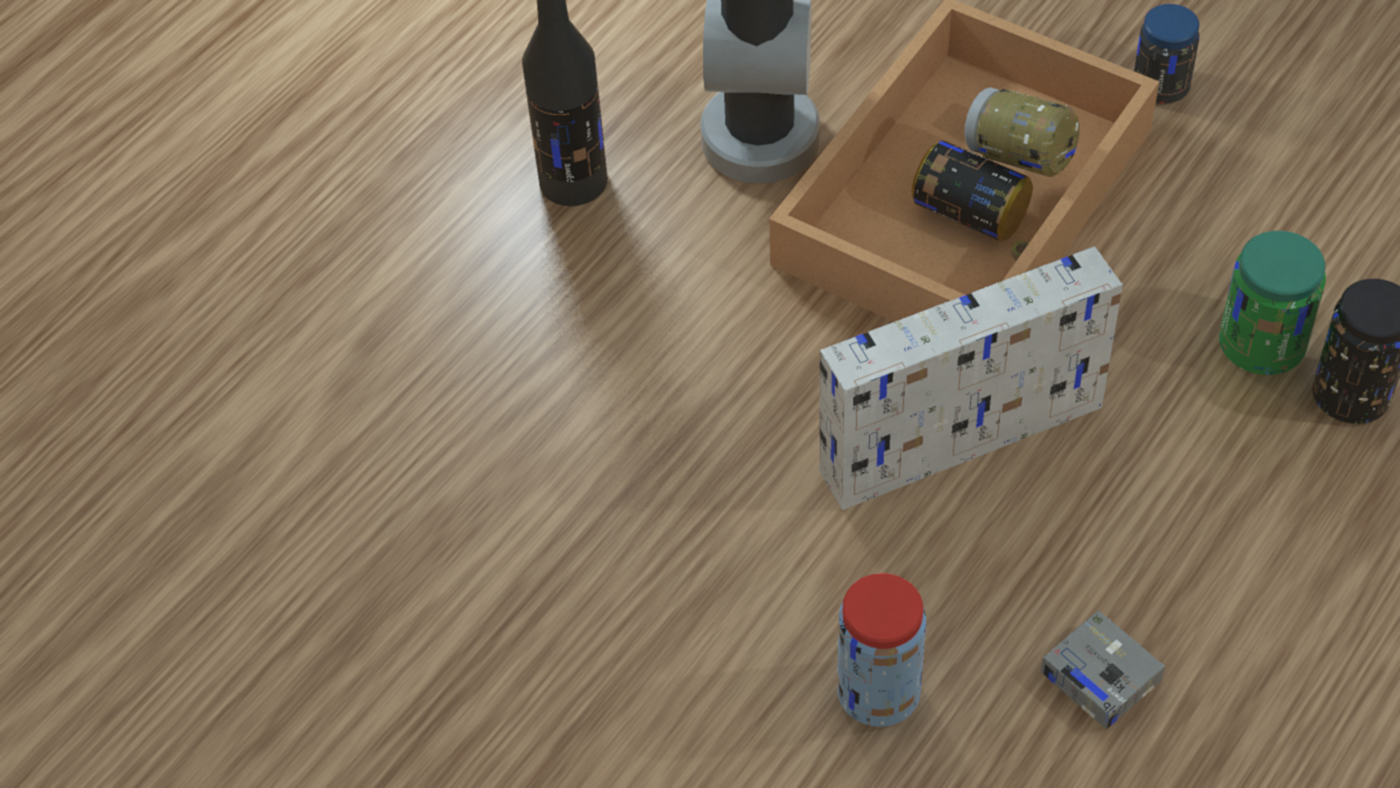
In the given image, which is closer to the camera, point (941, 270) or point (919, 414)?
point (919, 414)

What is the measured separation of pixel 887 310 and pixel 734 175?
9.89 inches

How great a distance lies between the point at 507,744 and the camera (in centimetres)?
211.7

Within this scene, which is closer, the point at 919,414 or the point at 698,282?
the point at 919,414

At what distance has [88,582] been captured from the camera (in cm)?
224.1

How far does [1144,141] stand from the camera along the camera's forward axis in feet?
8.306

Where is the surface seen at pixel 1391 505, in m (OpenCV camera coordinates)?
(0.671, 0.108, 2.235)

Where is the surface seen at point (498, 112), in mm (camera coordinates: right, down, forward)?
(-227, -317, 2596)

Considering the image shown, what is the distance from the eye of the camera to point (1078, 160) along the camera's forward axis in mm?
2515

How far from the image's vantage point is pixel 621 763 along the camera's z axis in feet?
6.892

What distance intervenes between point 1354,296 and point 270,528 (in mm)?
1077

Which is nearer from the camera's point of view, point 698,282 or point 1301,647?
point 1301,647

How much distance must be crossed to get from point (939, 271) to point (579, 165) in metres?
0.399

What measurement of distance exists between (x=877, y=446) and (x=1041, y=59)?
580 millimetres

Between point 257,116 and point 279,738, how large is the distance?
0.800 metres

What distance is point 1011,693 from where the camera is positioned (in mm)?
2128

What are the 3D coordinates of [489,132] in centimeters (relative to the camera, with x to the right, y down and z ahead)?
(-23.6, -29.3, 257.8)

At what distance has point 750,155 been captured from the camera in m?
2.495

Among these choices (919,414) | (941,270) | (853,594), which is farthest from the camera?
(941,270)

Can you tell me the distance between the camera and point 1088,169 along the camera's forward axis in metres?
2.410

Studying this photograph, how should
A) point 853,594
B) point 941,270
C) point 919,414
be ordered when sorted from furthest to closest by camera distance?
point 941,270 > point 919,414 > point 853,594

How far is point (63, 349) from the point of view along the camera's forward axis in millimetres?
2416

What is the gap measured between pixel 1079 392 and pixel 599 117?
58.5 cm
